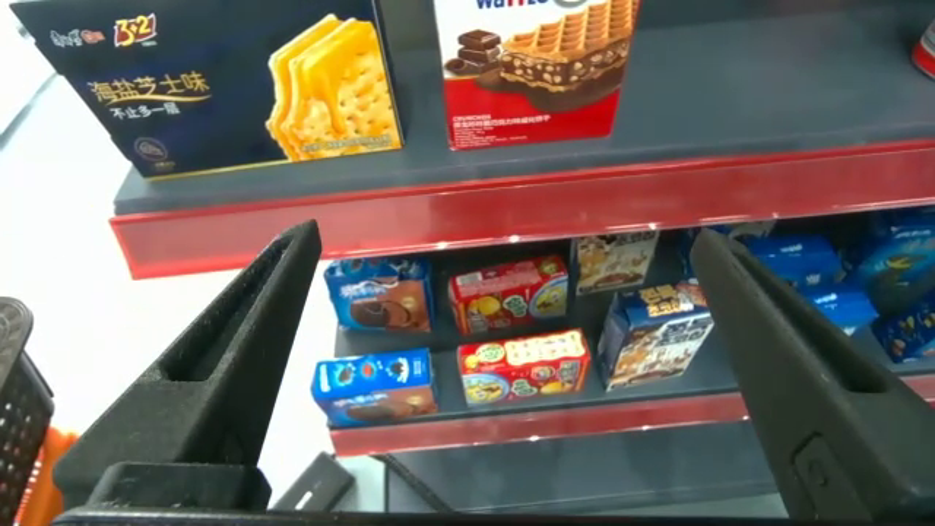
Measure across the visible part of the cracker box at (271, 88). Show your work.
Physical size ≈ 15.8 cm
Edges: (75, 88), (390, 88)
Apparent size = 390 - 75 = 315 px
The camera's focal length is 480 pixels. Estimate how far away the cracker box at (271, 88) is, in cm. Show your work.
Depth = focal length × physical size / apparent size = 480 × 15.8 / 315 = 24.1 cm
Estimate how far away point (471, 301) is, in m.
0.600
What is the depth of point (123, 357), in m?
1.232
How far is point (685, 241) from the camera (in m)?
0.660
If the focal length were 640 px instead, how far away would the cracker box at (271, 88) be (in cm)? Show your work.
Depth = focal length × physical size / apparent size = 640 × 15.8 / 315 = 32.1 cm
